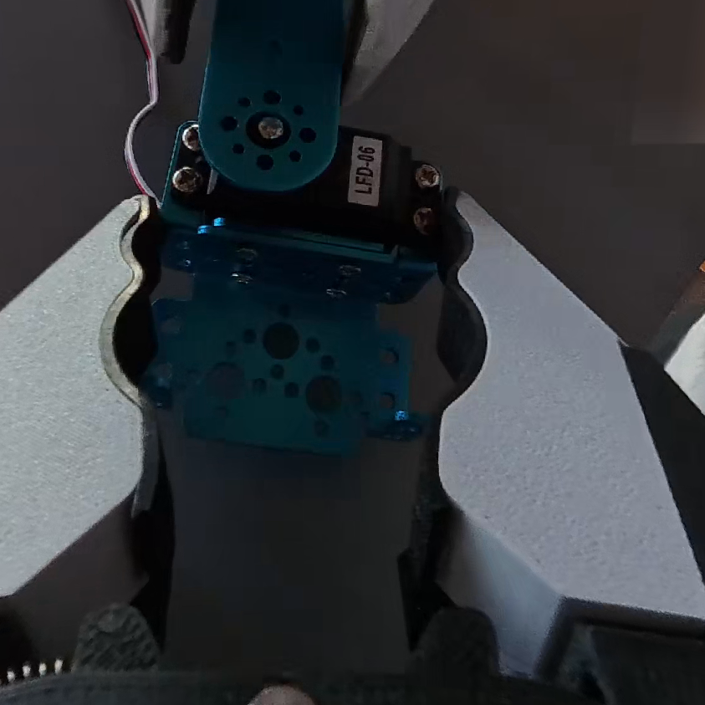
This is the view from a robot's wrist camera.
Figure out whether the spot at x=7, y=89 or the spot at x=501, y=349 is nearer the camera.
spot at x=501, y=349

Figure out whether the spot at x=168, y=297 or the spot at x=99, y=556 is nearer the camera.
spot at x=99, y=556

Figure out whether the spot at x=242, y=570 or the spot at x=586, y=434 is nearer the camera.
spot at x=586, y=434

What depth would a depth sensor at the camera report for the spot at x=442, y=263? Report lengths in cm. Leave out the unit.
13.1

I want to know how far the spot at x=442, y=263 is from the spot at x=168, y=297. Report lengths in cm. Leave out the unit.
6.9

